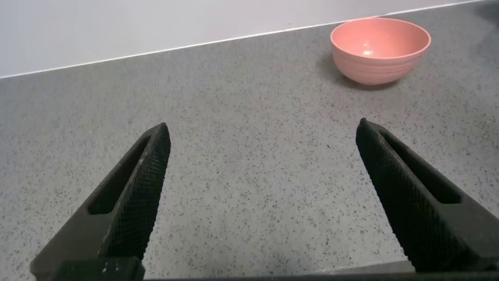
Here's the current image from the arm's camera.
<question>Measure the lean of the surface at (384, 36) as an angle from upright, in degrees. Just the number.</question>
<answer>25</answer>
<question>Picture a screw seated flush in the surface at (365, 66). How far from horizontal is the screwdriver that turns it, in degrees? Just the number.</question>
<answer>19</answer>
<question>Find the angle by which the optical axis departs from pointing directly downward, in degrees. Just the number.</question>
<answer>45</answer>
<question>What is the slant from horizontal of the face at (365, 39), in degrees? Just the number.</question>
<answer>59</answer>
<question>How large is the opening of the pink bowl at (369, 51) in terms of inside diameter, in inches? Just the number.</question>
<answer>5.4</answer>
